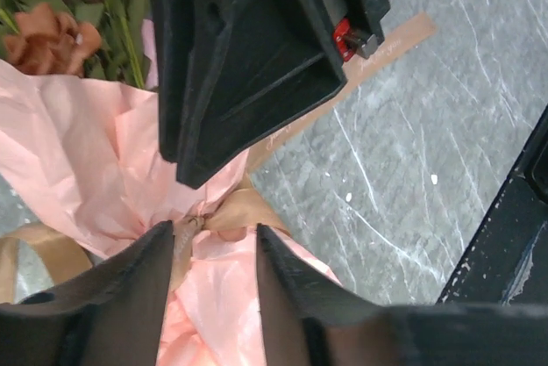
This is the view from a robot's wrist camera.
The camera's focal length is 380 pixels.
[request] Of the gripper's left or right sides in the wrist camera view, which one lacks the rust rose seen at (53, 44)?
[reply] right
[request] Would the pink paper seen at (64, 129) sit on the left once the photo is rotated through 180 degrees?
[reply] no
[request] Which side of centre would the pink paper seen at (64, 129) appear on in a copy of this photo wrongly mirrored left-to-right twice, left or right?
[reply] left
